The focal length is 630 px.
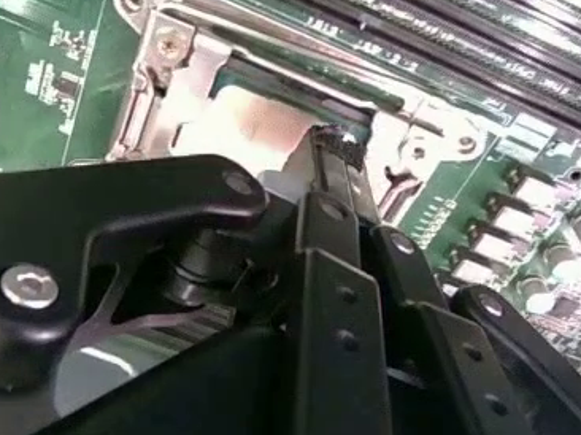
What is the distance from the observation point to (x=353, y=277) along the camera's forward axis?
0.101m

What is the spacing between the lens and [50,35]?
16.1 centimetres

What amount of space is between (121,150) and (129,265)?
3.08 inches

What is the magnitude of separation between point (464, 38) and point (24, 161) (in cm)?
12.7

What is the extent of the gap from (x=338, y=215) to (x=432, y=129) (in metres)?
0.054

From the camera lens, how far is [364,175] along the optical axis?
0.154 metres

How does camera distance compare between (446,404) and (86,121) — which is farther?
(86,121)

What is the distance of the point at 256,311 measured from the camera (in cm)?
10.9

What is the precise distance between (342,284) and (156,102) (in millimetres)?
88

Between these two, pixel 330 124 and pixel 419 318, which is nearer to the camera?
pixel 419 318

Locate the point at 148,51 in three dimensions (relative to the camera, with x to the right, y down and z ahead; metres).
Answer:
(-0.036, -0.042, 0.157)

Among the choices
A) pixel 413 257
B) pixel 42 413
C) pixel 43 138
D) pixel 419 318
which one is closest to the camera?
pixel 42 413

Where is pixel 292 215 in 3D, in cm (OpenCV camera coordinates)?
(0.0, -0.1, 12.3)

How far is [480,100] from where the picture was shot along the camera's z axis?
161 millimetres

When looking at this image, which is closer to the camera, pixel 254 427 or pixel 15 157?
pixel 254 427

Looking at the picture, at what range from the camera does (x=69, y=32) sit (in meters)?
0.160

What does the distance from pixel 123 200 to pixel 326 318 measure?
0.036 metres

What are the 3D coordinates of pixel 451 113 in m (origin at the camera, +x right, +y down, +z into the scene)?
(0.042, -0.027, 0.164)

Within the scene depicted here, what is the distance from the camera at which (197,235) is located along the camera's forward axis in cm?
10.8

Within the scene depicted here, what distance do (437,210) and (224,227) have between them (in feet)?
0.297

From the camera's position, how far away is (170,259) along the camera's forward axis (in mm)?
111

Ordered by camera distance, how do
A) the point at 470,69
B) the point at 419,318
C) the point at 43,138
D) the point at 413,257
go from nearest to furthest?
the point at 419,318, the point at 413,257, the point at 470,69, the point at 43,138

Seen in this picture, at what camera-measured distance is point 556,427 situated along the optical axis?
0.104m
